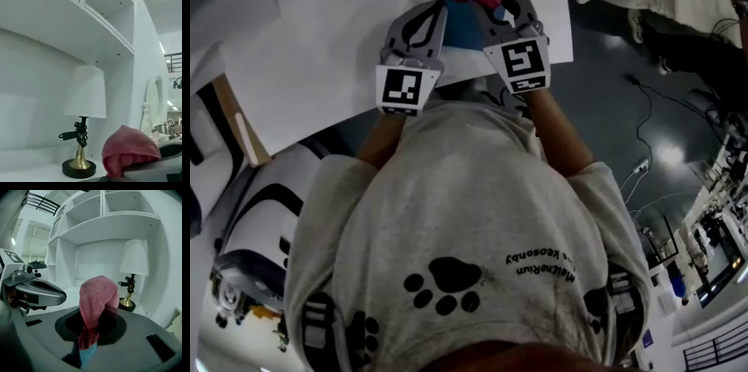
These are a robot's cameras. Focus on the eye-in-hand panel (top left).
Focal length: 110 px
**distance camera the cloth at (x=129, y=151)
A rough figure will do. Tell me briefly.**
Looks like 11 cm.

**Please tell me the depth of the spot at pixel (x=176, y=152) as seen from the camera. A rough figure will do. Tell me briefly.**
The camera is 11 cm from the spot at pixel (x=176, y=152).

**the depth at the spot at pixel (x=137, y=135)? A rough figure will do. Tell me briefly.**
Depth: 12 cm.

**Please give distance of the cloth at (x=129, y=151) from the spot at pixel (x=152, y=178). A rough figure will do. Tell me briefly.**
The distance is about 4 cm.

**Give the 3D distance separating the spot at pixel (x=137, y=135) and the spot at pixel (x=148, y=128). A rough figure will do. Tell me briefly.**
That's roughly 106 cm.

